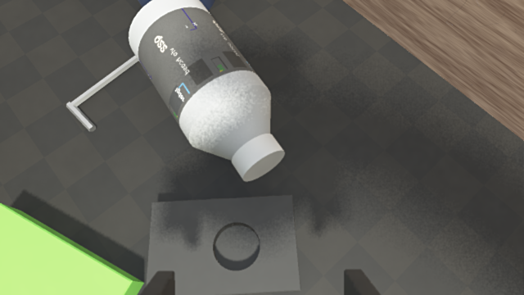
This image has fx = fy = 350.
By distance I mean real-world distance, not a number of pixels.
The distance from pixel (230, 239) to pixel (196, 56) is 113 mm.
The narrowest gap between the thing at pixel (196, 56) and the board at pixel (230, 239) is 10 mm.
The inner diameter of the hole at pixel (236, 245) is 28 mm.
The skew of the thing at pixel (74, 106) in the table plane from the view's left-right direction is 46°.
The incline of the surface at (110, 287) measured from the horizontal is 0°.
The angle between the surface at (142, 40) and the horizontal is 49°.
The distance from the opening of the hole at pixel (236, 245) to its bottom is 10 mm.
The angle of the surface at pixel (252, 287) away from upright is 90°.
